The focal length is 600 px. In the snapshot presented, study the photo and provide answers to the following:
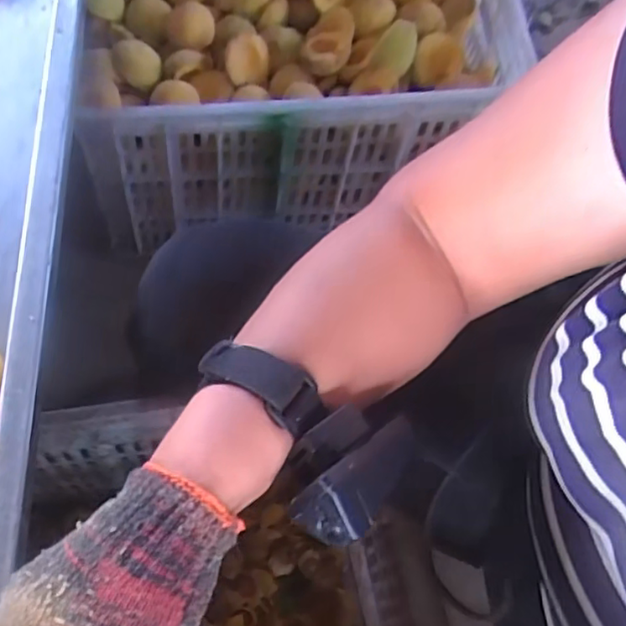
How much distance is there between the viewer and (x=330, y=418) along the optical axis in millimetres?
272

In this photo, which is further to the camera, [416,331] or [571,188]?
[416,331]

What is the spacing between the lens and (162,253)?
0.394 metres

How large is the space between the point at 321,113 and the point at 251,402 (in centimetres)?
53.8

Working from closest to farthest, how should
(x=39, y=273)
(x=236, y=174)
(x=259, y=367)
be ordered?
(x=259, y=367) → (x=39, y=273) → (x=236, y=174)

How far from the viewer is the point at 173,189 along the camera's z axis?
80.8 centimetres

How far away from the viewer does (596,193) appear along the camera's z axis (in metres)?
0.276

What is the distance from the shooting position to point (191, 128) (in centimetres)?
72.2

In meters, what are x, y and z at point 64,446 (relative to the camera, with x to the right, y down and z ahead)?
(-0.236, 0.125, 0.523)

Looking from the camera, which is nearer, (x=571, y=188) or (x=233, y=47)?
(x=571, y=188)

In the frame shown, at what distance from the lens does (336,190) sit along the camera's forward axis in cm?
87.3

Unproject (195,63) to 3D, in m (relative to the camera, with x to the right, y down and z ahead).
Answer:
(-0.153, -0.301, 0.775)

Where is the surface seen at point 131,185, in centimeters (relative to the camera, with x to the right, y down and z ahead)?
(-23.9, -16.3, 77.7)

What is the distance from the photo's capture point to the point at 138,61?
0.720 meters

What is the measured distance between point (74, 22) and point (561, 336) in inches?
17.16

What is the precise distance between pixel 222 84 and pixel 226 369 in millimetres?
598

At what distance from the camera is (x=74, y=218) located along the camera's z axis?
32.24 inches

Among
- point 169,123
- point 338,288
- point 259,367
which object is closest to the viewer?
point 259,367

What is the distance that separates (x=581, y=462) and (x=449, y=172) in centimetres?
14.5

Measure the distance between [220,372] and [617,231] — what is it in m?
0.172

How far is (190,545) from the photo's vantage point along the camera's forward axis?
8.57 inches

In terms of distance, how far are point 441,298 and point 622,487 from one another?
0.367 ft
